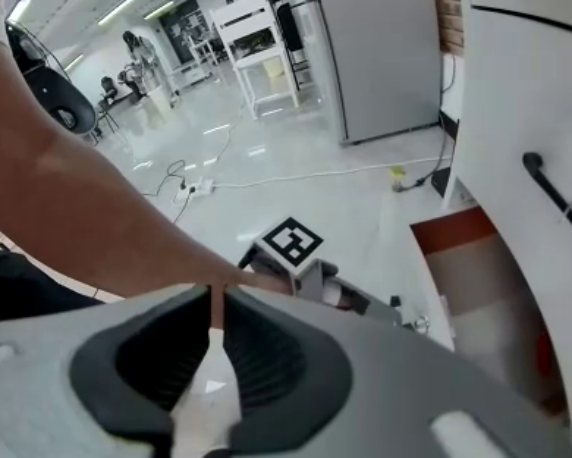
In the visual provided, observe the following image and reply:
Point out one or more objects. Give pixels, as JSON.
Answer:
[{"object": "open drawer", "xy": [487, 242]}]

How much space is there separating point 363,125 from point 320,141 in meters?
0.267

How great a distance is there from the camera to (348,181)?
1019 mm

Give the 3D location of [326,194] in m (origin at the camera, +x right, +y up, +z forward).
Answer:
(0.181, 0.147, 1.005)

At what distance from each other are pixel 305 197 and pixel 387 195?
0.345 metres

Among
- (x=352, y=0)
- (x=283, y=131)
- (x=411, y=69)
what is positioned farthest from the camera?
(x=283, y=131)

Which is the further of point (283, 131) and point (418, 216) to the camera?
point (283, 131)

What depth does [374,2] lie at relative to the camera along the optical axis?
0.620 meters

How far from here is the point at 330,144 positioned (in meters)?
1.211

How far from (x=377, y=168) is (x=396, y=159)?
107 mm

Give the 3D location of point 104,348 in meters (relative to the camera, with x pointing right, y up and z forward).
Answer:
(-0.048, -0.038, 0.049)

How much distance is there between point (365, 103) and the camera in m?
0.974

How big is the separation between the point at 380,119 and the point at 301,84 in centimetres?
115.2

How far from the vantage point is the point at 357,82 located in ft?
2.934

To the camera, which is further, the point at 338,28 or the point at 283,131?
the point at 283,131

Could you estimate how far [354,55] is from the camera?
0.794 metres

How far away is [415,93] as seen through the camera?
0.936m

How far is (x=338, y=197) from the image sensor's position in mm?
979
